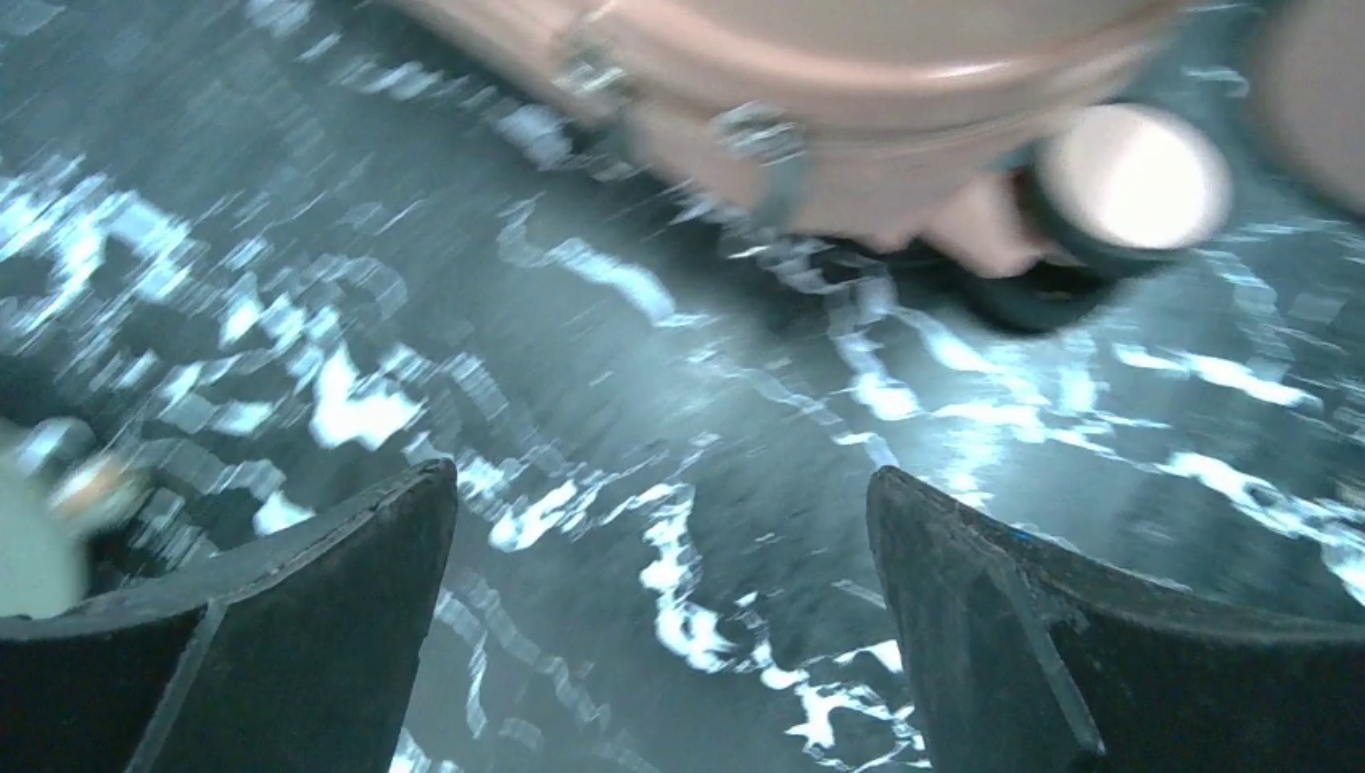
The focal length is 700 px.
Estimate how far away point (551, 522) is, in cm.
25.1
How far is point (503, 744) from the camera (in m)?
0.246
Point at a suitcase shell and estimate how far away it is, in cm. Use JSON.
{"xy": [911, 87], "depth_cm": 12.8}
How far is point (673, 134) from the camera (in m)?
0.154
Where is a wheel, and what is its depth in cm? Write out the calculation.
Location: (1035, 301)
Edge pixels: (973, 305), (1113, 288)
Apparent size = √((1113 − 973)² + (305 − 288)²) = 141 px
Actual size ≈ 4.6 cm
Distance from the camera = focal length × actual size ÷ apparent size = 700 × 4.6 ÷ 141 = 22.8 cm
